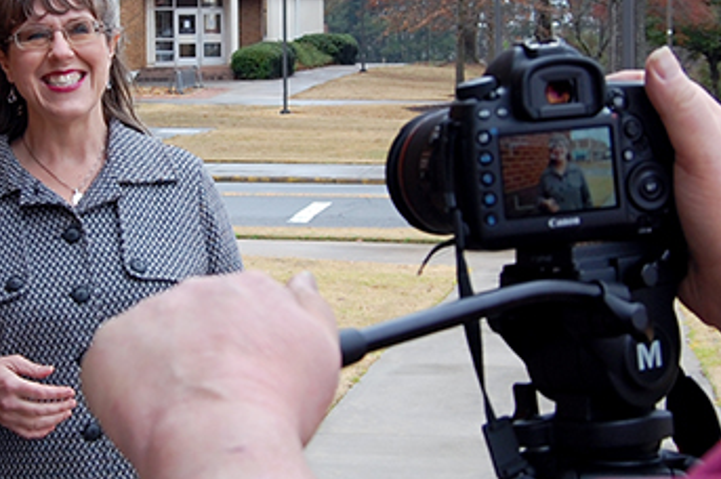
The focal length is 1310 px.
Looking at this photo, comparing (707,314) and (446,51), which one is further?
(446,51)

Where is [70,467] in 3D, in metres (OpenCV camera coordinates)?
(-0.60, 0.47, 2.76)

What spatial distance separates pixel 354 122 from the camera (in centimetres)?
2867

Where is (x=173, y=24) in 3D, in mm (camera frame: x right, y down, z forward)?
(-7057, -8148, 49626)

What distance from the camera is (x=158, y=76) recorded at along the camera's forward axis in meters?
46.5

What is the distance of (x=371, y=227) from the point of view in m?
13.5

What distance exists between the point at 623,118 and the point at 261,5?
56569 millimetres

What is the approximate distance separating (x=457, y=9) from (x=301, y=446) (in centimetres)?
3623

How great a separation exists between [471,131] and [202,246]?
5.72 feet

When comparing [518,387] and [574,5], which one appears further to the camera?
[574,5]

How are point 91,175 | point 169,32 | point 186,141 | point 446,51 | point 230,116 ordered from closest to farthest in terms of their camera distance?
1. point 91,175
2. point 186,141
3. point 230,116
4. point 169,32
5. point 446,51

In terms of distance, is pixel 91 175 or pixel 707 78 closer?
pixel 91 175

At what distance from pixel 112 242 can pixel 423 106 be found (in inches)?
1201

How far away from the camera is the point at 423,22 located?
38.6 m

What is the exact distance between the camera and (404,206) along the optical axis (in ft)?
5.42

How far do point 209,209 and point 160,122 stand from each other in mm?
25668

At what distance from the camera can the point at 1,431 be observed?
9.18ft

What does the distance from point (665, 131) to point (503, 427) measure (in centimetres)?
36

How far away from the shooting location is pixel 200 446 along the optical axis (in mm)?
840

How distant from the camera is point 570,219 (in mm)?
1350

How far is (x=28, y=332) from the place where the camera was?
278 centimetres

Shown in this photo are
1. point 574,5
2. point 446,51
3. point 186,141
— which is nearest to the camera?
point 186,141

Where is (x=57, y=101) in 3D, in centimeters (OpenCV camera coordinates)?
(-68, -31, 300)
